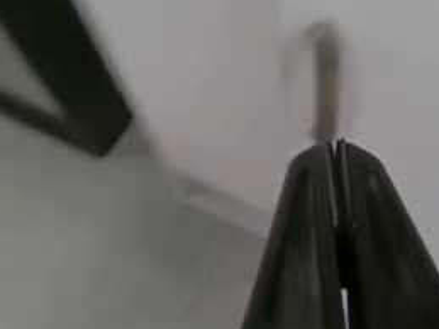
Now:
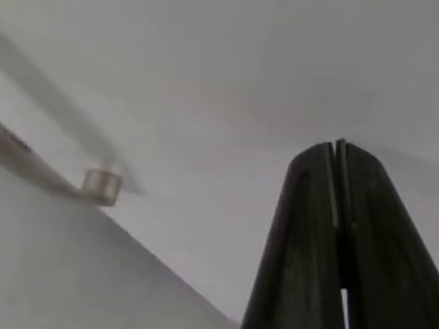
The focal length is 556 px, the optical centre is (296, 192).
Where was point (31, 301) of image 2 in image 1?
[118, 278]
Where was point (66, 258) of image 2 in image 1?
[146, 242]
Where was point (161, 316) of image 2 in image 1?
[230, 285]
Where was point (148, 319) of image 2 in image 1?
[218, 289]
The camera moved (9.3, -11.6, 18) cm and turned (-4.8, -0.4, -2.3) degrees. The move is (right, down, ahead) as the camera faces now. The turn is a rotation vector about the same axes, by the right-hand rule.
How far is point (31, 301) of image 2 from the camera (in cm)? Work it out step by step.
Same point in image 1: (118, 278)
Lens distortion: small
Corrected for the turn = (118, 278) rotated by (4.8, 0.4, 2.3) degrees = (121, 224)
Shift in x = 121 − 31 = 90 px
Pixels from centre = 121 − 296 = -175 px
Depth = (focal length × move right − pixels from centre × move ahead) ÷ shift = (556 × 9.3 − (-175) × 18) ÷ 90 = (5170.8 − (-3150)) ÷ 90 = 8320.8 ÷ 90 = 92.5 cm
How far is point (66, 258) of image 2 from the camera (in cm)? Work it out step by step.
Same point in image 1: (146, 242)
Lens distortion: small
Corrected for the turn = (146, 242) rotated by (4.8, 0.4, 2.3) degrees = (150, 189)
Shift in x = 150 − 66 = 84 px
Pixels from centre = 150 − 296 = -146 px
Depth = (focal length × move right − pixels from centre × move ahead) ÷ shift = (556 × 9.3 − (-146) × 18) ÷ 84 = (5170.8 − (-2628)) ÷ 84 = 7798.8 ÷ 84 = 92.8 cm
